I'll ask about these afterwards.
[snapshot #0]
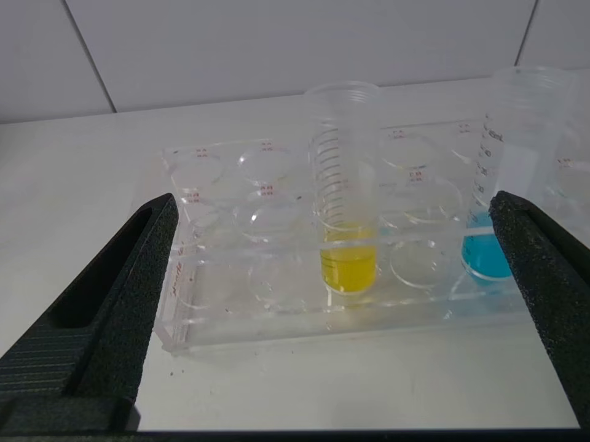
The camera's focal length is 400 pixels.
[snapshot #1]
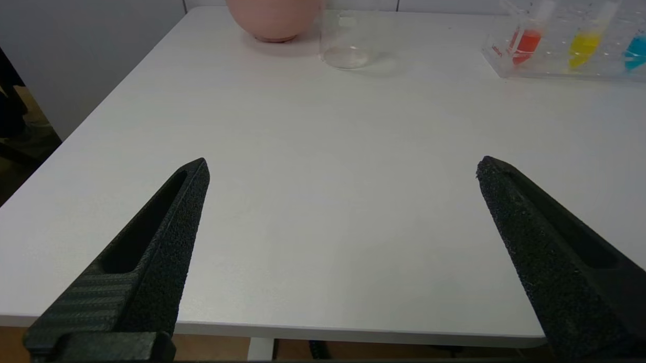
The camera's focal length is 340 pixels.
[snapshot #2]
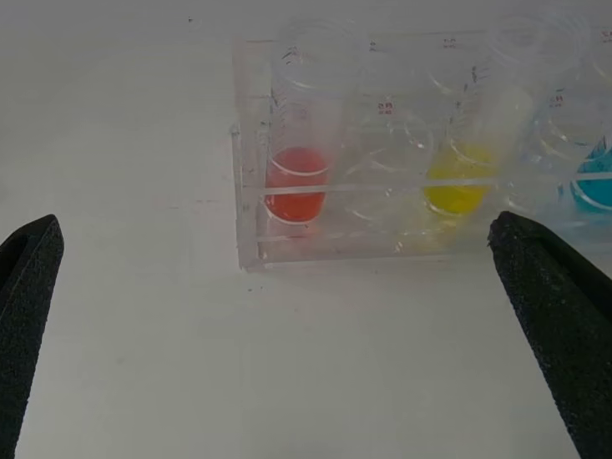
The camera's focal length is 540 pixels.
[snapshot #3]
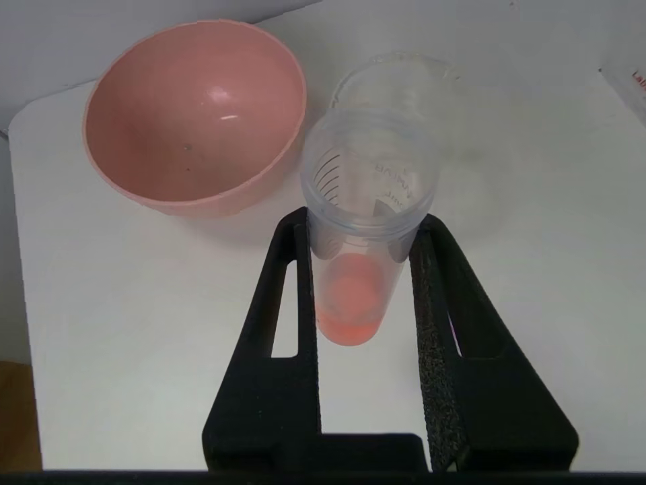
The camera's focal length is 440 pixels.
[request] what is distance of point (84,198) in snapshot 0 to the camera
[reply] That's 31.7 centimetres.
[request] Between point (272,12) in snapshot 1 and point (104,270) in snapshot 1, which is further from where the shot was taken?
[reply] That's point (272,12) in snapshot 1.
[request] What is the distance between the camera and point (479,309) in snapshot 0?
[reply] Roughly 22.4 centimetres.
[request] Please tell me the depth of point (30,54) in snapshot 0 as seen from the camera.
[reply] The depth is 35.7 centimetres.
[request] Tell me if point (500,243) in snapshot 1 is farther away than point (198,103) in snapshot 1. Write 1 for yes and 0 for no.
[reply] 0
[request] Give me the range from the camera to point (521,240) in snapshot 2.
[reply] I'd estimate 11.4 centimetres.
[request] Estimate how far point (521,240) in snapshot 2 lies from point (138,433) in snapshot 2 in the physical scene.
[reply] Around 18.8 centimetres.
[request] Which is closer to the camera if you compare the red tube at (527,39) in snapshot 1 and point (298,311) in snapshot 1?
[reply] It's point (298,311) in snapshot 1.
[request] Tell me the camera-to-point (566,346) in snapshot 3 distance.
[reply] Roughly 28.5 centimetres from the viewpoint.
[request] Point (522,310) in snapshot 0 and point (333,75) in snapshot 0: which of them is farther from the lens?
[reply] Point (333,75) in snapshot 0.
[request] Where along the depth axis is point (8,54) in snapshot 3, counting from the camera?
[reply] Its depth is about 34.7 centimetres.
